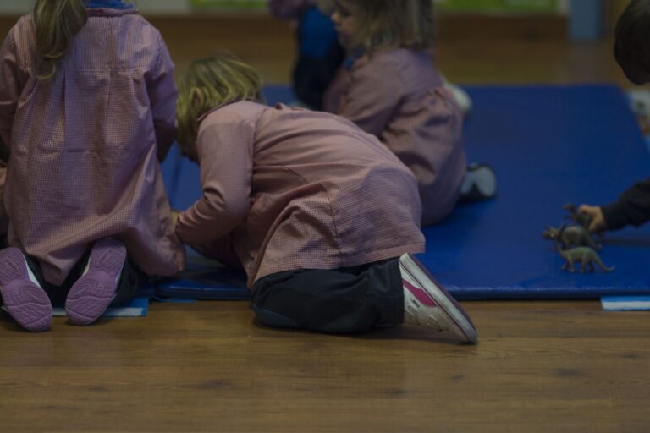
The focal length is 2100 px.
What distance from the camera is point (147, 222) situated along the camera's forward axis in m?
4.32

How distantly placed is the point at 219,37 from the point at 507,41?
1.26m

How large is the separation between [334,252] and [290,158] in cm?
26

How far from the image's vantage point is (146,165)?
4.25 meters

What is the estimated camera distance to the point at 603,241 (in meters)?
4.84

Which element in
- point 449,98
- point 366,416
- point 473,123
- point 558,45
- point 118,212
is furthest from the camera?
point 558,45

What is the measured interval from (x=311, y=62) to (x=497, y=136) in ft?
1.97

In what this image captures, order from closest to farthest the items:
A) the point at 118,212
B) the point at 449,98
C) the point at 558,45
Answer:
the point at 118,212
the point at 449,98
the point at 558,45

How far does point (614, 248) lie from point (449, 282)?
1.75 ft

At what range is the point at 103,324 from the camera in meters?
4.19

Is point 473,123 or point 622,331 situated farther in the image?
point 473,123

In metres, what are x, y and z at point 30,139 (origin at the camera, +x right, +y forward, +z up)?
(-0.57, 4.11, 0.15)

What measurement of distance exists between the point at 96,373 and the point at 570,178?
209cm

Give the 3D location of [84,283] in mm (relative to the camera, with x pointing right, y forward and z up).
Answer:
(-473, 4137, -132)

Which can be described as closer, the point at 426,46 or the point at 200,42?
the point at 426,46

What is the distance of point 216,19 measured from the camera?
917 centimetres

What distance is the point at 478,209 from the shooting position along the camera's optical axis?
527 cm

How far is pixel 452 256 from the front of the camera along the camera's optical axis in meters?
4.69

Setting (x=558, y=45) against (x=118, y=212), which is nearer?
(x=118, y=212)

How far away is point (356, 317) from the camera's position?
13.1 feet

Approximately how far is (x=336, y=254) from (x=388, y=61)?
3.54ft

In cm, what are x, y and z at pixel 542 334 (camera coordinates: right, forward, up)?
(42, 406, -23)

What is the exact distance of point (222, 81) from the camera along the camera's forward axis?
4.44 meters
